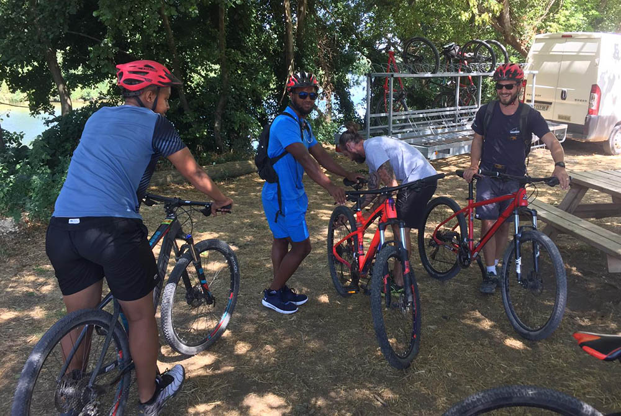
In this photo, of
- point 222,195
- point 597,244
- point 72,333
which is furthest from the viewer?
point 597,244

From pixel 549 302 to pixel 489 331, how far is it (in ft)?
2.28

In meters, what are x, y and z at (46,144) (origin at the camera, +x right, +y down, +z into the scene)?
(-4.32, -1.04, 7.71)

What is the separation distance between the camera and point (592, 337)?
5.94 feet

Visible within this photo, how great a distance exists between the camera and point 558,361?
3475 mm

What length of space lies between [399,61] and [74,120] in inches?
291

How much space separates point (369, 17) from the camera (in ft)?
44.1

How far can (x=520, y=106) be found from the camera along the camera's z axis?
163 inches

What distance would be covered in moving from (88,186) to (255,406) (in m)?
1.75

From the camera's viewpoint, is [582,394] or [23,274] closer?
[582,394]

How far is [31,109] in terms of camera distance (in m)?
10.2

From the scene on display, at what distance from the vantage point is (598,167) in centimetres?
944

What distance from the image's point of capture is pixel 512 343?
372 centimetres

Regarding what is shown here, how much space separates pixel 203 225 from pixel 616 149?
923 centimetres

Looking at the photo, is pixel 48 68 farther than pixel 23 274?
Yes

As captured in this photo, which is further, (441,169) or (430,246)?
(441,169)

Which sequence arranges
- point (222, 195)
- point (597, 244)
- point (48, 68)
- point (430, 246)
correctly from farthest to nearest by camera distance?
point (48, 68) > point (430, 246) > point (597, 244) > point (222, 195)

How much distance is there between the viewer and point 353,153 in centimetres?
396

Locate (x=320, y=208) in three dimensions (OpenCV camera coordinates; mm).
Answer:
(163, 15, 7496)

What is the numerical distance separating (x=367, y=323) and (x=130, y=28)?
6.76 metres

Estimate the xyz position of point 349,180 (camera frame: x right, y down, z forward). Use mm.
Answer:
(333, -237, 4039)

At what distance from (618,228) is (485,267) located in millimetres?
2837

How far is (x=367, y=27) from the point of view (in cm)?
1338
